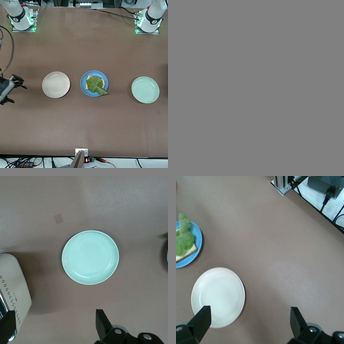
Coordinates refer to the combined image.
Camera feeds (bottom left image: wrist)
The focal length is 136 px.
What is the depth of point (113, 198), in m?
0.435
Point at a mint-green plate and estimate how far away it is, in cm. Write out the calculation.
Location: (90, 257)
Endpoints: (61, 257), (119, 257)
Apparent size = 119 - 61 = 58 px
Real size ≈ 20.2 cm
Distance from the camera = focal length * real size / apparent size = 136 * 20.2 / 58 = 47.4 cm
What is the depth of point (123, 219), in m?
0.454
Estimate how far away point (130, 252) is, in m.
0.487
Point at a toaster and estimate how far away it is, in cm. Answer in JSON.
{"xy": [11, 281], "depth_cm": 42.2}
